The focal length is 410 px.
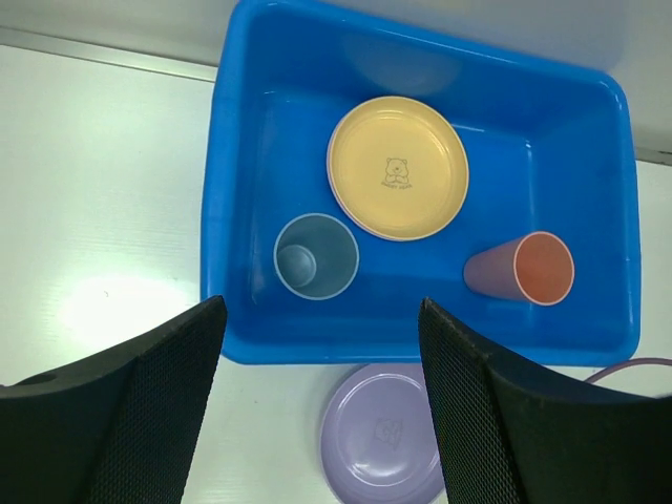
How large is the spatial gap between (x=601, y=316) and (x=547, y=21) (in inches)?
14.32

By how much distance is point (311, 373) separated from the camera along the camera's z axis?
53.1 centimetres

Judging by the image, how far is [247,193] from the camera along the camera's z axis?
52.0cm

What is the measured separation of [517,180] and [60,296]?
2.122ft

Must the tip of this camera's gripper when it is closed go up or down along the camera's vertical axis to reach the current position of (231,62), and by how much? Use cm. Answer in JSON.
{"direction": "up", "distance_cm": 20.6}

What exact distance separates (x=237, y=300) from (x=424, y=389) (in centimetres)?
28.3

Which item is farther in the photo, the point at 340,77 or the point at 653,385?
the point at 653,385

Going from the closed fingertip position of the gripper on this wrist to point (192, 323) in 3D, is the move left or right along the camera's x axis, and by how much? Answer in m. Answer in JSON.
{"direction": "left", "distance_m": 0.034}

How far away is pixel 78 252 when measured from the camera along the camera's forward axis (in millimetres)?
474

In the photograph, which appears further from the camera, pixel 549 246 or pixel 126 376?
pixel 549 246

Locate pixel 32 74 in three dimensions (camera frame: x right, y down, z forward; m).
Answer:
(-0.360, -0.215, 0.483)

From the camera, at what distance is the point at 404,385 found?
1.828 feet

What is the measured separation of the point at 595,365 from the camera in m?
0.48

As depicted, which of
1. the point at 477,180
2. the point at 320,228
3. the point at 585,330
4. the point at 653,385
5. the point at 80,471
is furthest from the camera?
the point at 653,385

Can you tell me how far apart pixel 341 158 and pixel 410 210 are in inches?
4.68

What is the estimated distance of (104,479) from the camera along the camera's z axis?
0.07 metres

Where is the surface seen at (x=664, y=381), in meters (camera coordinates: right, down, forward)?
(0.553, 0.212, 0.687)

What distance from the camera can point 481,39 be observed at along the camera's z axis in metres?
0.48

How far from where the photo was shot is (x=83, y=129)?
491 millimetres

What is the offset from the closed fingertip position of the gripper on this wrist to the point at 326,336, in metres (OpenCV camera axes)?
(-0.005, 0.074, 0.316)

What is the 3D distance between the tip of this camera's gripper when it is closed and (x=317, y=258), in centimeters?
37.0

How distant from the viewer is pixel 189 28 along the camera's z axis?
19.05 inches

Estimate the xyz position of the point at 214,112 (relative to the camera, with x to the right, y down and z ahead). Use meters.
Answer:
(-0.116, -0.137, 0.393)

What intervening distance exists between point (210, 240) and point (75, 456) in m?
0.32

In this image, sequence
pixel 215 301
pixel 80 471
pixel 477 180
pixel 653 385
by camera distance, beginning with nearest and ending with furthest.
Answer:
pixel 80 471 → pixel 215 301 → pixel 477 180 → pixel 653 385

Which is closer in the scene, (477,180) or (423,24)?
(423,24)

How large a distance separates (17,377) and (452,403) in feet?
1.69
